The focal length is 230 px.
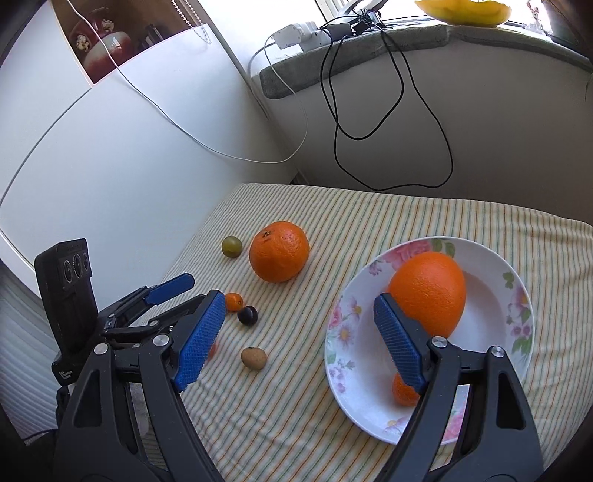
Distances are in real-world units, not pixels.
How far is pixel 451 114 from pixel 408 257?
0.299m

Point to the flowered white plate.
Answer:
[493, 260]

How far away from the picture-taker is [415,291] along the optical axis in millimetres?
132

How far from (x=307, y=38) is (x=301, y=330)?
0.514 metres

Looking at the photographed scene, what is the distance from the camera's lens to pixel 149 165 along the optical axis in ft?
1.165

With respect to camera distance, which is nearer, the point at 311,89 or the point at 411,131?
the point at 411,131

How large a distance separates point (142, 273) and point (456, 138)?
656 mm

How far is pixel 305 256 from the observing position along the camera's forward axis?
0.828 feet

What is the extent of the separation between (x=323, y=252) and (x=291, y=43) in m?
0.448

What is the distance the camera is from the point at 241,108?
0.480m

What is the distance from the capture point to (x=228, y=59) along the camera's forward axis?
0.414 meters

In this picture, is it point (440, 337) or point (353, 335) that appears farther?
point (353, 335)

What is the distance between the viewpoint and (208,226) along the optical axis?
17.43 inches

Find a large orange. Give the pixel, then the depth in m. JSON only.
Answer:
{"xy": [430, 293], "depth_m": 0.125}

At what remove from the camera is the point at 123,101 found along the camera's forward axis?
0.275m

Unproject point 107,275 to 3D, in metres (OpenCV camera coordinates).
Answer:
(-0.362, 0.080, 0.316)

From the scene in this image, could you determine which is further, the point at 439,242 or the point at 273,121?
the point at 273,121

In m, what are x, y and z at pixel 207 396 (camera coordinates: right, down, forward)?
(-0.105, 0.191, 0.203)

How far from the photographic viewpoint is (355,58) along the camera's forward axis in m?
0.301
